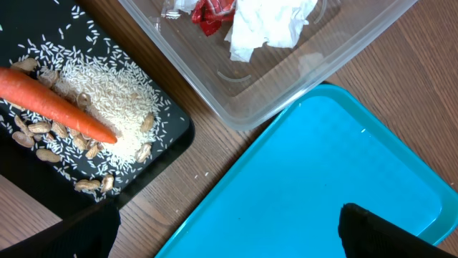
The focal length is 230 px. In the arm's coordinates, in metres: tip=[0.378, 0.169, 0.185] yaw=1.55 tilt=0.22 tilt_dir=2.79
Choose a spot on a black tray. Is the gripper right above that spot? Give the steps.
Black tray: pixel (32, 18)
Spot straight below the gripper: (217, 119)
Gap right in the picture ≈ -0.189 m
Gap up in the picture ≈ 0.108 m
Picture right, in the arm's axes = (cos(yaw), sin(yaw)) = (cos(1.55), sin(1.55)) = (0.021, 1.000)
Picture up, in the arm's axes = (-sin(yaw), cos(yaw)) = (-1.000, 0.021)
Move = gap right × picture right + gap up × picture up = -0.189 × (0.021, 1.000) + 0.108 × (-1.000, 0.021) = (-0.112, -0.187) m
Target = tip + move = (0.378, 0.169) + (-0.112, -0.187) = (0.266, -0.018) m
Length of the move = √((-0.112)² + (-0.187)²) = 0.218 m
Lined up (within 0.02 m)? 0.218 ≥ 0.02, so no
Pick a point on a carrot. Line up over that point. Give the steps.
Carrot: pixel (23, 90)
Spot straight below the gripper: (217, 119)
Gap right in the picture ≈ -0.192 m
Gap up in the picture ≈ 0.037 m
Picture right, in the arm's axes = (cos(yaw), sin(yaw)) = (cos(1.55), sin(1.55)) = (0.021, 1.000)
Picture up, in the arm's axes = (-sin(yaw), cos(yaw)) = (-1.000, 0.021)
Move = gap right × picture right + gap up × picture up = -0.192 × (0.021, 1.000) + 0.037 × (-1.000, 0.021) = (-0.041, -0.191) m
Target = tip + move = (0.378, 0.169) + (-0.041, -0.191) = (0.337, -0.022) m
Length of the move = √((-0.041)² + (-0.191)²) = 0.195 m
Lined up before moving (within 0.02 m)? 0.195 ≥ 0.02, so no
